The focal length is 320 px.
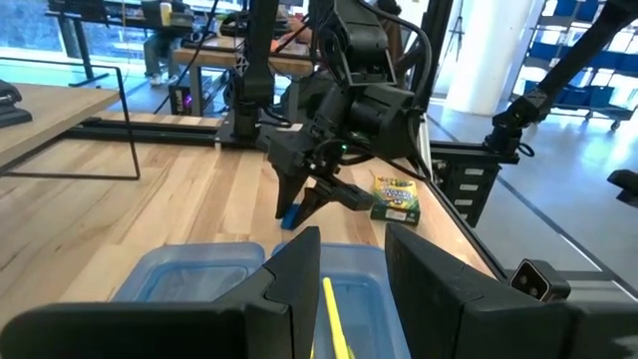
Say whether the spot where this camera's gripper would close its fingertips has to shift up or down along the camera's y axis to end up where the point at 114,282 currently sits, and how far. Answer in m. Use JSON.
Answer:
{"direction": "down", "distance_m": 0.090}

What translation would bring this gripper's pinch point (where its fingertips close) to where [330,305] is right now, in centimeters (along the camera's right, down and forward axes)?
(-0.1, 10.9, 22.7)

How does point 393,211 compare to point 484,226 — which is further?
point 484,226

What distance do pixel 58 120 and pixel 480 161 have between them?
787mm

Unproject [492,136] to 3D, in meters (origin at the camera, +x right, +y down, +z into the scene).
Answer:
(0.418, -0.114, 0.786)

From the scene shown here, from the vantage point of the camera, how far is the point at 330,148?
0.40 m

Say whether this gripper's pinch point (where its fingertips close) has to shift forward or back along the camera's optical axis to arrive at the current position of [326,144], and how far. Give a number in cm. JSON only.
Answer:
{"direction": "forward", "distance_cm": 28.0}

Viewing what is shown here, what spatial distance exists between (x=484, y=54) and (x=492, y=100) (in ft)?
2.00

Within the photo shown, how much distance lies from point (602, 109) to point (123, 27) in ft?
20.52

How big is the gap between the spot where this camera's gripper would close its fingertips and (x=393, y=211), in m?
0.40

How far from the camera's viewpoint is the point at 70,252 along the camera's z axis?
0.38m

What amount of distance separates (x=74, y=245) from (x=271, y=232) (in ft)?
0.79

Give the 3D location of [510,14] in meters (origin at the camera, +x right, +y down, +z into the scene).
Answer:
(2.252, -2.009, 3.815)

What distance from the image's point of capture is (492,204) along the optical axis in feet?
8.01

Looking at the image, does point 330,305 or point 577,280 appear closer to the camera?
point 330,305

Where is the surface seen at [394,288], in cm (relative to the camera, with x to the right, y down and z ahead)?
(2.1, 3.1, 9.6)

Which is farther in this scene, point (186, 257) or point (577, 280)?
point (577, 280)

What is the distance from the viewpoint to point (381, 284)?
380 mm

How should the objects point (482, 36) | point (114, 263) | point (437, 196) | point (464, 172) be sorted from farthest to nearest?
point (482, 36)
point (464, 172)
point (437, 196)
point (114, 263)

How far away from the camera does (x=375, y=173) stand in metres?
0.66

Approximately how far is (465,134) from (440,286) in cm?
391.2

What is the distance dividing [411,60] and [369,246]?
421 millimetres

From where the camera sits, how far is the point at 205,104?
205.4 cm

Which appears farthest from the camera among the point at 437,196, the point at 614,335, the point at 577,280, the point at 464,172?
the point at 577,280

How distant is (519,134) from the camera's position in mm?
750

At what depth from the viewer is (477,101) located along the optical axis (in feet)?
14.16

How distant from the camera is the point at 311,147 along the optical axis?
386 millimetres
